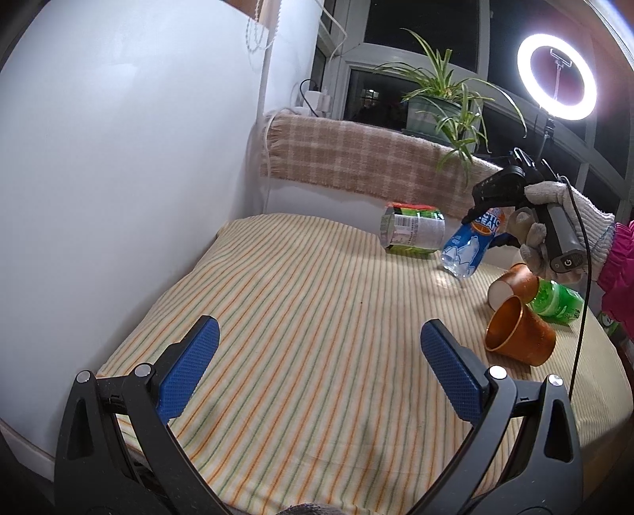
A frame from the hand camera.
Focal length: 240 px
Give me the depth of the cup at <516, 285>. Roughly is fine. 26 cm
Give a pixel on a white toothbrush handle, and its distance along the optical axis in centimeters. I can't tell, because I don't see any white toothbrush handle.
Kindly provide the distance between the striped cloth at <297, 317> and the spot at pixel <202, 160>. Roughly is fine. 27 cm
